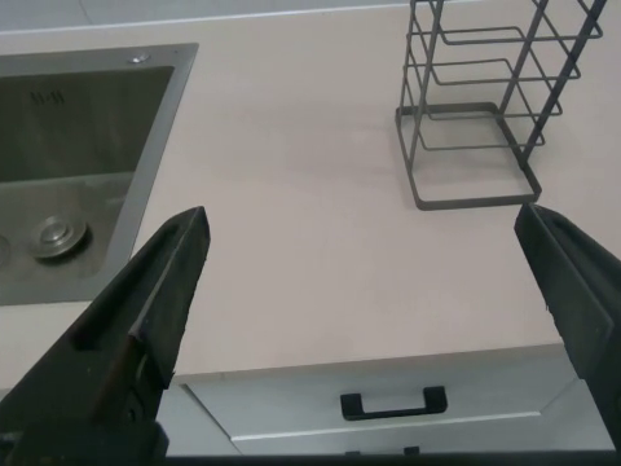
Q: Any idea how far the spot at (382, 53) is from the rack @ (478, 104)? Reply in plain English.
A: The Euclidean distance from the spot at (382, 53) to the rack @ (478, 104) measures 183 millimetres.
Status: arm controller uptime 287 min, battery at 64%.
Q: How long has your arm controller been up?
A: 287 minutes.
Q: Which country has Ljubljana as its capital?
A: Slovenia.
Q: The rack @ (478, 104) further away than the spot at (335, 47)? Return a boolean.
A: false
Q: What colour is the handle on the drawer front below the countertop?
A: The drawer handle is black.
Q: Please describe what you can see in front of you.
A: I see a pale countertop with a metal sink set into it on the left and a dark wire rack standing towards the upper right. Below the counter's front edge are light-coloured drawer fronts with a black handle. My two dark gripper fingers are visible on either side of the view.
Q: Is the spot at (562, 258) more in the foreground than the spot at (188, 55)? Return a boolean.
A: true
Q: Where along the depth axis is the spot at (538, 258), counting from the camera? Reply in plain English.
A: The spot at (538, 258) appears at a camera distance of 117 millimetres.
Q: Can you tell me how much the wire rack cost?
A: I can't tell what the wire rack cost just from looking at it.
